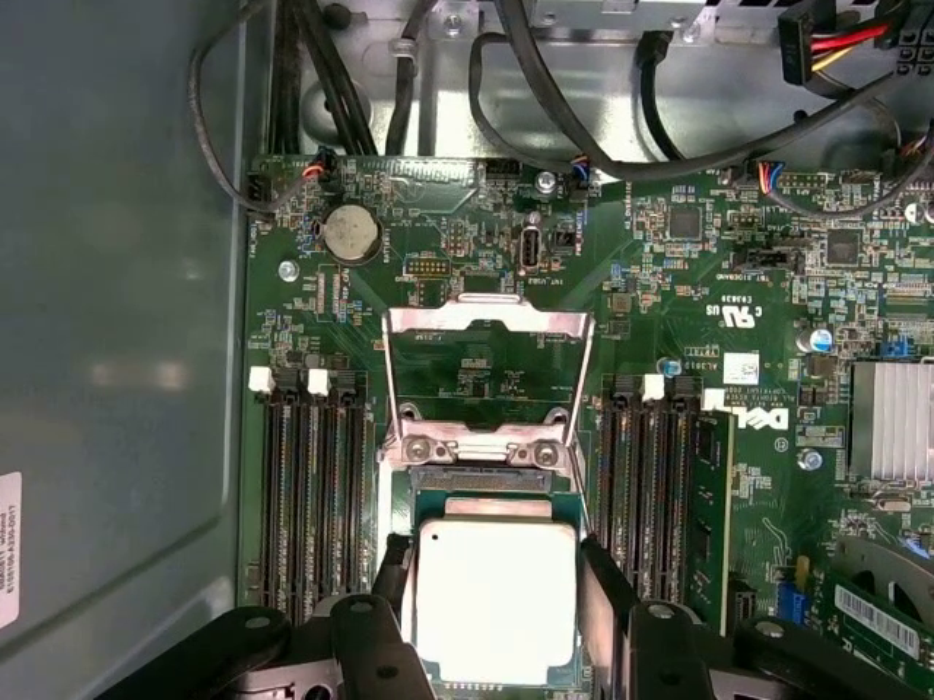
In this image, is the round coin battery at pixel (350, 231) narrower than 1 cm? no
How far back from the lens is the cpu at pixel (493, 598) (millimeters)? 148 mm
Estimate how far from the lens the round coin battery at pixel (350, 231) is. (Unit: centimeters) 21.1 cm
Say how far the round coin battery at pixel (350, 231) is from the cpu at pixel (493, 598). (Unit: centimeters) 13.5 cm
